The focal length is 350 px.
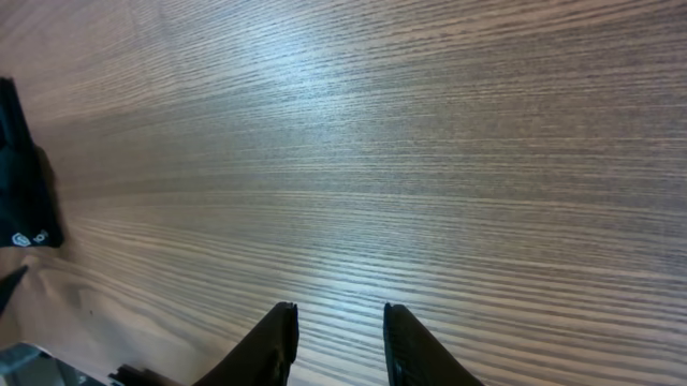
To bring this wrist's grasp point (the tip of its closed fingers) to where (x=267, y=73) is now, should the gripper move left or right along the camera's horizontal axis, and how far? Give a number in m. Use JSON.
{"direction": "left", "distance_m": 0.051}

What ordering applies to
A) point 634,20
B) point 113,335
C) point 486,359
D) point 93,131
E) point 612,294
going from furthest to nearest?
point 113,335 → point 93,131 → point 486,359 → point 612,294 → point 634,20

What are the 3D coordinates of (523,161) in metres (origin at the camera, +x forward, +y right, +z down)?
(0.181, 0.095, -0.016)

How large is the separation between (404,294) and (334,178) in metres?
0.092

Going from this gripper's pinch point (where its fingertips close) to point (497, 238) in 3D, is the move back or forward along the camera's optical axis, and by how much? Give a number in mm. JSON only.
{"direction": "forward", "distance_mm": 102}

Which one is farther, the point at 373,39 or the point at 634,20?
the point at 373,39

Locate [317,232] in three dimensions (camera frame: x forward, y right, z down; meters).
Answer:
(0.259, -0.017, 0.030)

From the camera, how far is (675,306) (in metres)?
0.165

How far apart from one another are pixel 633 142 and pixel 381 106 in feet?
0.408

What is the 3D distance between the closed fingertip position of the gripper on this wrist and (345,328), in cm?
19.0

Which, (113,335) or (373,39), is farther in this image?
(113,335)

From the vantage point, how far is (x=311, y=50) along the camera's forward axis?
224 mm

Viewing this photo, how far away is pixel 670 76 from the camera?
0.146 m

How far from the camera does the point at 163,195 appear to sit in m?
0.342

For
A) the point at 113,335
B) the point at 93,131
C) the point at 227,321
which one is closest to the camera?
the point at 227,321

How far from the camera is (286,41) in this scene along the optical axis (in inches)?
9.09

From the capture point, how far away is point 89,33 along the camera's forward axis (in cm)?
33.5

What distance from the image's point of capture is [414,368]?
6.9 cm

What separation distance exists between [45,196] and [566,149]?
588 millimetres

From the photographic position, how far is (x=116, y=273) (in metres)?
0.434

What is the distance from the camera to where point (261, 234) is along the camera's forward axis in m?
0.289

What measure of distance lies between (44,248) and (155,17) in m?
0.449

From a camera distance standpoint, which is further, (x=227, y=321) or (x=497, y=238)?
(x=227, y=321)

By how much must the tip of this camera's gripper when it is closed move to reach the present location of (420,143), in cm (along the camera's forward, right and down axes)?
(11.0, 4.7, -6.3)

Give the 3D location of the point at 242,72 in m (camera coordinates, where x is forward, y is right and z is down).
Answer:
(0.255, -0.072, -0.088)

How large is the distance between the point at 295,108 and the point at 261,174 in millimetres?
62

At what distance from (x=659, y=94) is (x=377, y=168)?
0.138 metres
